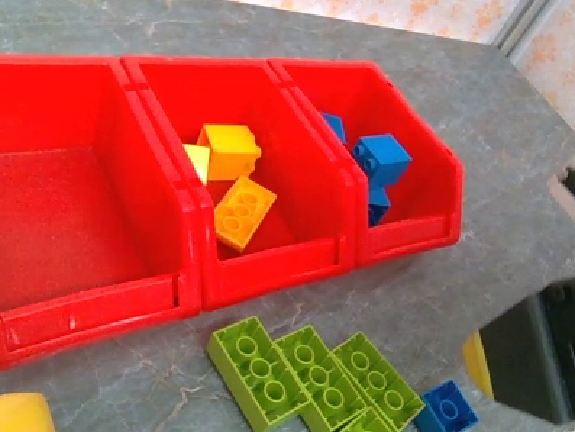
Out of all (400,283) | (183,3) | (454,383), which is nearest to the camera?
(454,383)

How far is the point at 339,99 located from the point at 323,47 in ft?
0.61

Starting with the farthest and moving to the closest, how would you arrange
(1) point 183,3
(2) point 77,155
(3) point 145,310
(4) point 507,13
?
(4) point 507,13, (1) point 183,3, (2) point 77,155, (3) point 145,310

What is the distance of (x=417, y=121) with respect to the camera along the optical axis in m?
0.49

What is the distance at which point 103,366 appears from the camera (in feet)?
1.08

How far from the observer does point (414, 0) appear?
0.82 meters

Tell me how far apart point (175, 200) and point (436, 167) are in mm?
243

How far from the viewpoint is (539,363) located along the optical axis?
0.26 metres

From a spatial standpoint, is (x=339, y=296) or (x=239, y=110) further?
(x=239, y=110)

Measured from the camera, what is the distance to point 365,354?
0.38 metres

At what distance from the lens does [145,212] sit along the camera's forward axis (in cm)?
36.8

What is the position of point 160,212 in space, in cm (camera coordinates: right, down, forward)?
(-7.7, -0.2, 34.9)

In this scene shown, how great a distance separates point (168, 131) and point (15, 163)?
12.1cm

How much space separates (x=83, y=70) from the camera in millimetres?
377

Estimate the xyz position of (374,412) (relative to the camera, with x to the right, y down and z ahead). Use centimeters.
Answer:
(5.3, 11.9, 34.4)

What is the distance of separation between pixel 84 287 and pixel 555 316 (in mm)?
267

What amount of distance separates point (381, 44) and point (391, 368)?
508mm

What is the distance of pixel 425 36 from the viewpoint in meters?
0.82

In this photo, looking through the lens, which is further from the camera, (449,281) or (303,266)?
(449,281)

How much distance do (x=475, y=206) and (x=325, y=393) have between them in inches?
12.13

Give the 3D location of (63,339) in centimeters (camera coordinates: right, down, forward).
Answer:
(-11.5, 6.4, 29.9)

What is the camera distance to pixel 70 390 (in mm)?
315
